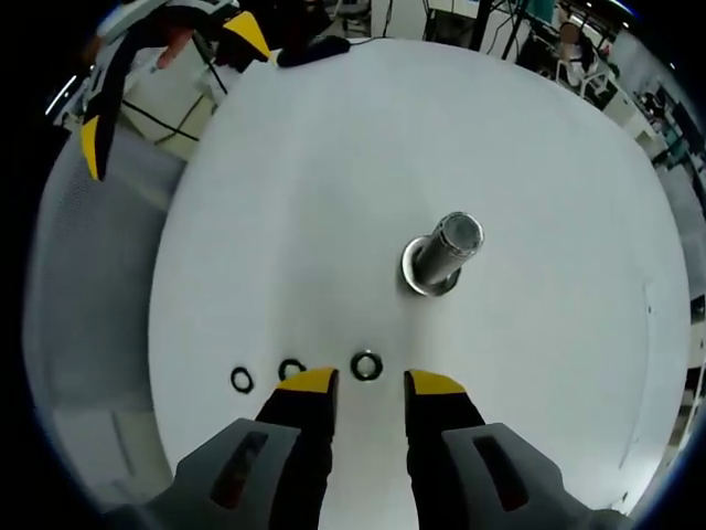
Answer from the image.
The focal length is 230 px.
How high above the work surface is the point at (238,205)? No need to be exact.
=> approximately 0 cm
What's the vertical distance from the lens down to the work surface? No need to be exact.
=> approximately 14 cm
